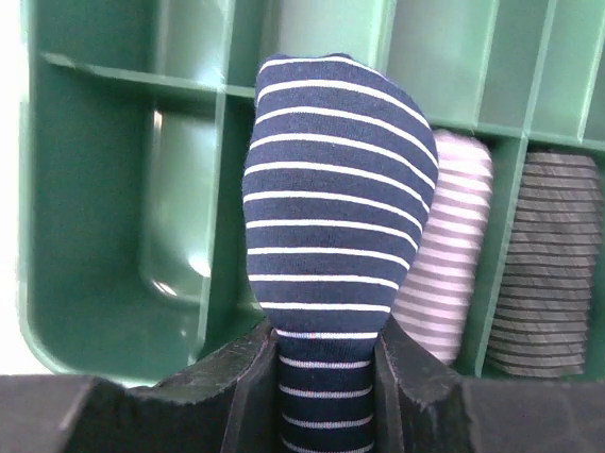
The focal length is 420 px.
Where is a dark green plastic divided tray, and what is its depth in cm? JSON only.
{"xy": [63, 320], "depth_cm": 17.7}
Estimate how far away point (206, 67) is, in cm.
21.7
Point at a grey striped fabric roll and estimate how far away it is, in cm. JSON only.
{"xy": [547, 267], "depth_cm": 18.3}
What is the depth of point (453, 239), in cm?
18.0
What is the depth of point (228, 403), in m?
0.062
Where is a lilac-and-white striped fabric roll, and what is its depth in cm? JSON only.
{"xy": [451, 256], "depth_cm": 18.1}
